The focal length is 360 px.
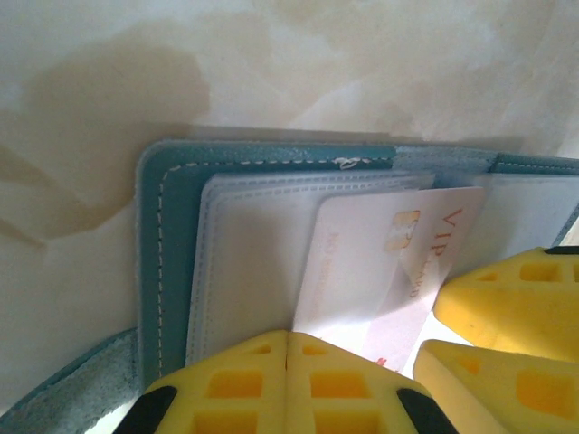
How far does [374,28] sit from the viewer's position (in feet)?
0.225

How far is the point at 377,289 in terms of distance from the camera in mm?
100

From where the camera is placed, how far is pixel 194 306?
7.3 cm

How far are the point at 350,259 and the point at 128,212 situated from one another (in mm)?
52

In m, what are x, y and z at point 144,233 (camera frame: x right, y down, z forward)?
(-0.025, 0.002, 0.063)

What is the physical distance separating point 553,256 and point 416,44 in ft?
0.273

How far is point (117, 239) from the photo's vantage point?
0.063 meters

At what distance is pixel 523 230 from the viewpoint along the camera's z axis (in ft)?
0.443

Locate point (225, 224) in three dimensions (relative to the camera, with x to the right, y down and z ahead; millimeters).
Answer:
(-11, 1, 68)

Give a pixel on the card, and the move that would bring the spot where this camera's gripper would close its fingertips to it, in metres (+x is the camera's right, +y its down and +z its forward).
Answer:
[371,271], offset (0.023, -0.021, 0.001)

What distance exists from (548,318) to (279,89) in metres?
0.099

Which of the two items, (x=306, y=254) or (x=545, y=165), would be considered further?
(x=545, y=165)

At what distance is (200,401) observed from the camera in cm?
6.1

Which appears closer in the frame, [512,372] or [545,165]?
[512,372]

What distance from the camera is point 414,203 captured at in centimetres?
9.0

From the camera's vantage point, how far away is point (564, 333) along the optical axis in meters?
0.099

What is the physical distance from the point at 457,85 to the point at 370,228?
0.139 feet

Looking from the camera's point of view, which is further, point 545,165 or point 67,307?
point 545,165
